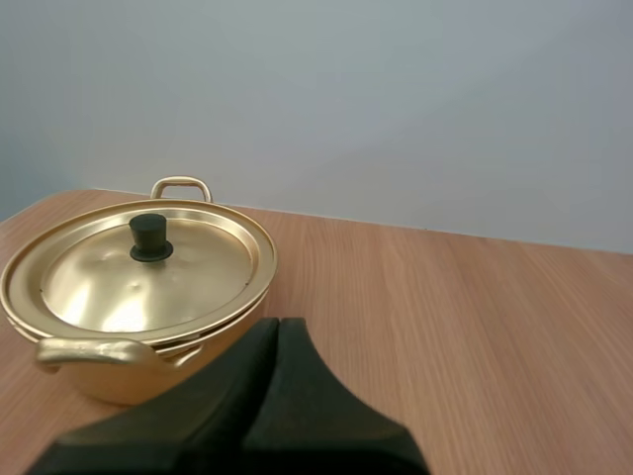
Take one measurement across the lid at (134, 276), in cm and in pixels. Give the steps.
Actual span ≈ 16.1 cm
Edge pixels: (17, 327), (257, 223)
Apparent span = √((257 - 17)² + (327 - 223)²) = 262 px
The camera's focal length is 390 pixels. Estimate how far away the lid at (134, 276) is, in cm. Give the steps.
Distance from the camera = focal length · actual span / apparent span = 390 · 16.1 / 262 = 24.0 cm
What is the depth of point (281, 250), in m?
0.417
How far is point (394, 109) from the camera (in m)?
0.432
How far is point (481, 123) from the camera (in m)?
0.435
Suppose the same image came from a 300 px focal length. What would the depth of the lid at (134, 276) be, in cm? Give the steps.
Distance from the camera = focal length · actual span / apparent span = 300 · 16.1 / 262 = 18.4 cm
